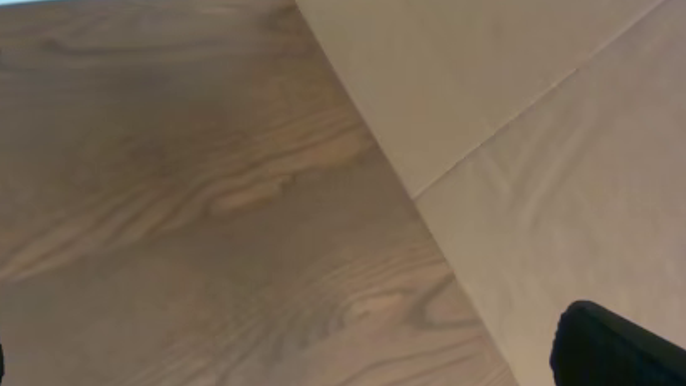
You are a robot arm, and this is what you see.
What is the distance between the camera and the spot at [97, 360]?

I'd say 510 millimetres.

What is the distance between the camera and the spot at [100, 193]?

I'd say 579 millimetres.

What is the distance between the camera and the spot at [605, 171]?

I'd say 542 millimetres.

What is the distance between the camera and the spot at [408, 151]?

I'd say 747 millimetres.

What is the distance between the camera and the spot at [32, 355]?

I'd say 486 millimetres.

